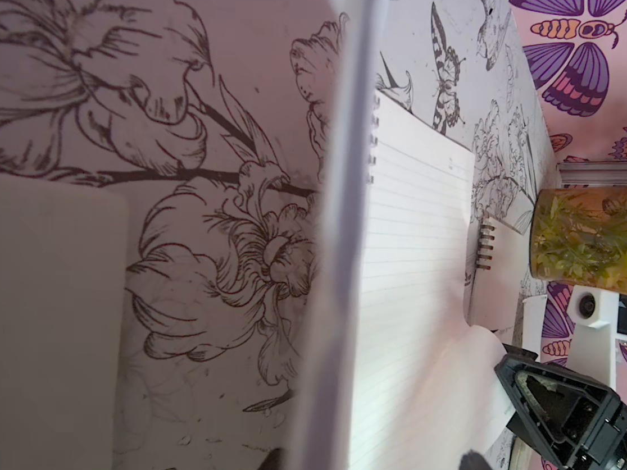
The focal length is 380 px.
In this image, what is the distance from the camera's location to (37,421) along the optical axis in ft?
0.378

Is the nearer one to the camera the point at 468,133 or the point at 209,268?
the point at 209,268

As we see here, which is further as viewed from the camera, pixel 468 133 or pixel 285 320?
pixel 468 133

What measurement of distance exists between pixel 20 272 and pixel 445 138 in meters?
0.259

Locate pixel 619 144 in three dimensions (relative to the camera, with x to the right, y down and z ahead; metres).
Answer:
(0.553, -0.155, 0.607)

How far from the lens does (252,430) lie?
0.552 feet

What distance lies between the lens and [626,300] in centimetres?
27.2

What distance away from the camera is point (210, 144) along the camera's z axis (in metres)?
0.146

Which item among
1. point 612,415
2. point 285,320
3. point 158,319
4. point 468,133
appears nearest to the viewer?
point 158,319

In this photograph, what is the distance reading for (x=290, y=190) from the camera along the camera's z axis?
6.81 inches

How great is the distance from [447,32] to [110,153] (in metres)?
0.251

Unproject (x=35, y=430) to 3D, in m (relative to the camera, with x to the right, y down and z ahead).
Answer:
(-0.074, 0.050, 0.115)

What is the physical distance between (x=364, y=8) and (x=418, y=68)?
62mm

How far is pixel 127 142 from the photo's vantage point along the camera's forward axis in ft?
0.419

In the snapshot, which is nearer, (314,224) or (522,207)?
(314,224)

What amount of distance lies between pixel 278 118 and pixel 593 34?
47.0 cm

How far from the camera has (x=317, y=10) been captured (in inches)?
7.01

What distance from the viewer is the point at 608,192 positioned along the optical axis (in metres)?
0.511

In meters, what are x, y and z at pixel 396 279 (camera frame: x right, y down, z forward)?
(0.056, 0.028, 0.243)

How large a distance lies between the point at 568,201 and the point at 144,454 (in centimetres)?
62.5

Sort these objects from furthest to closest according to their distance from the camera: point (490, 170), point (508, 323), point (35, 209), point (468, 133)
1. point (508, 323)
2. point (490, 170)
3. point (468, 133)
4. point (35, 209)

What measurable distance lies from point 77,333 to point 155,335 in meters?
0.022

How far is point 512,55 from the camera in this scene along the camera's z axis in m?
0.403
